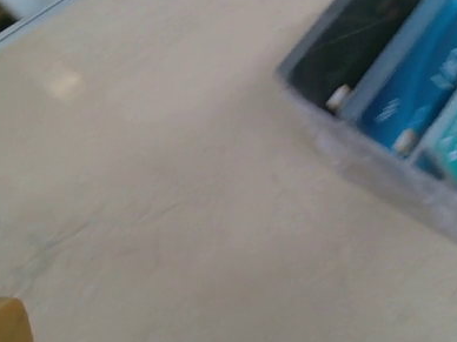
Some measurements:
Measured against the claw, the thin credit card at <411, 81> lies right.
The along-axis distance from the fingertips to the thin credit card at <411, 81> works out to 129 millimetres.
